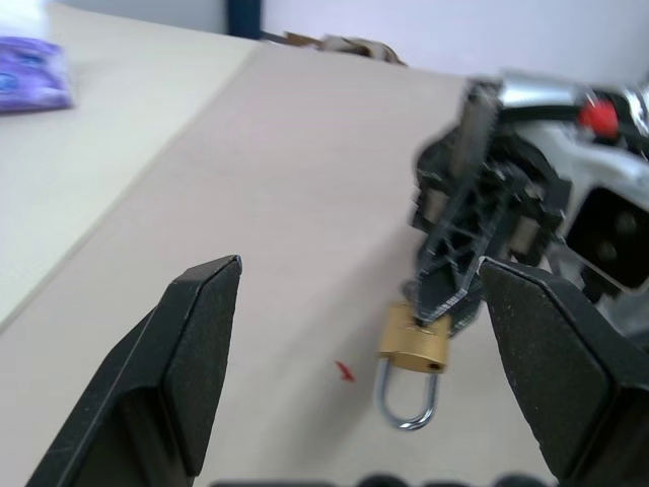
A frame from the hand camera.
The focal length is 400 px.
Prompt: Estimate the distance from the camera to the point at (329,378).
Response: Roughly 9.6 in from the viewpoint.

Prompt: Find the depth of the point at (629,169).
Response: About 6.5 in from the camera.

Prompt: Can you tell me whether the point at (237,259) or the point at (287,365) is closer to the camera?
Response: I'd say the point at (237,259).

Prompt: How far is the point at (287,365) away from the point at (332,427)?
Response: Roughly 1.9 in in a straight line.

Prompt: Looking at this photo, is the point at (636,200) or the point at (332,427) farther from where the picture was taken?
Response: The point at (332,427) sits farther back.

